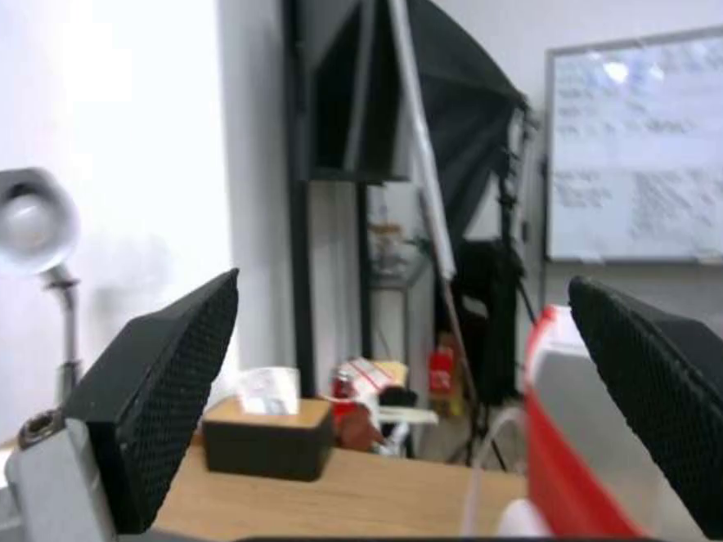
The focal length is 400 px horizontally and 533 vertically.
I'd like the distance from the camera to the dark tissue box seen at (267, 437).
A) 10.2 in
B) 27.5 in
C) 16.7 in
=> B
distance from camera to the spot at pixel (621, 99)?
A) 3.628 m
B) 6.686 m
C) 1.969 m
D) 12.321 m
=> C
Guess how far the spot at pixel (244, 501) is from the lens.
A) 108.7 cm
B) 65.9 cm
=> B
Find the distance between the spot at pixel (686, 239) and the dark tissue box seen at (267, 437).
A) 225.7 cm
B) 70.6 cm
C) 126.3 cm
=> A
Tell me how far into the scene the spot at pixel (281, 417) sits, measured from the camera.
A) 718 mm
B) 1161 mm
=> A
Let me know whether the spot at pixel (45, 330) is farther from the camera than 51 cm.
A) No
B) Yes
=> B
